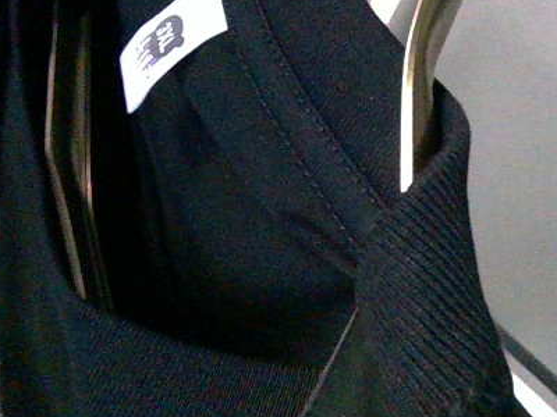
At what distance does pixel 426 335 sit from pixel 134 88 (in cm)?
10.4

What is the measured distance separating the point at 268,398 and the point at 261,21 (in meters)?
0.06

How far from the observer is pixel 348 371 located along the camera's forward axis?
6.7cm

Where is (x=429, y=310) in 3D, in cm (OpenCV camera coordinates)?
(1.8, 1.2, 6.5)

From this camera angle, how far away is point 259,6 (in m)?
0.10

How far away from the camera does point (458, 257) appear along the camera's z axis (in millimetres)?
65

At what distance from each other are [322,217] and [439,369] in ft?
0.11

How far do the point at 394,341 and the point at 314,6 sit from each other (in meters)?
0.06

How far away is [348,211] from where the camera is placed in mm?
85

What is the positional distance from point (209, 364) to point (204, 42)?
69 mm

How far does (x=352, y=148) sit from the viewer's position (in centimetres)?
8.4

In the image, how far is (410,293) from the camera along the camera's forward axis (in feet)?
0.22

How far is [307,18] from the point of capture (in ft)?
0.31

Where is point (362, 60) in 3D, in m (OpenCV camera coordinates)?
(0.013, -0.024, 0.087)

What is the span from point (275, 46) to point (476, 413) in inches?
2.61

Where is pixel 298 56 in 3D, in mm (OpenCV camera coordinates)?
(3, -26, 93)

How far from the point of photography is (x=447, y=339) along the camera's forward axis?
0.215 ft

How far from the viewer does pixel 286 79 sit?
9.4cm
